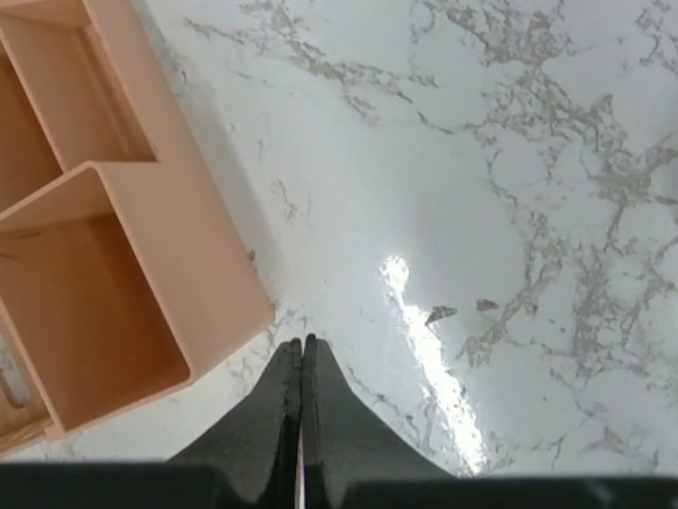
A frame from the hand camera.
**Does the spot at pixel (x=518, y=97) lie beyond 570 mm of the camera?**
no

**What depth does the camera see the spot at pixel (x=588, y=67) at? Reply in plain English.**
Close to 252 mm.

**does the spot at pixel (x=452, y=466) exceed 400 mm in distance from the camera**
no

